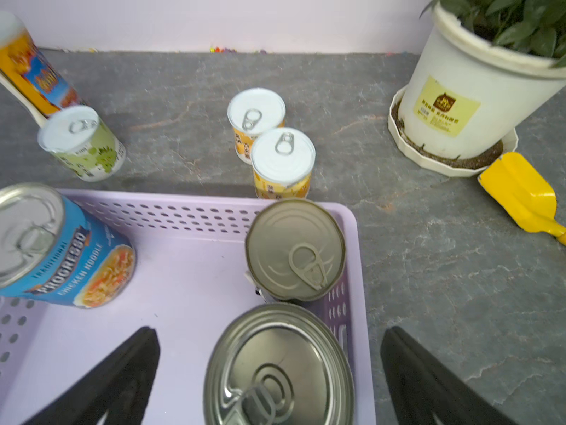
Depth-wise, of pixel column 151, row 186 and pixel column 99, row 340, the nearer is pixel column 99, row 340.
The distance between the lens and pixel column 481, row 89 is 254 mm.
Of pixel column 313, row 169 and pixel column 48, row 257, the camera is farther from pixel column 313, row 169.
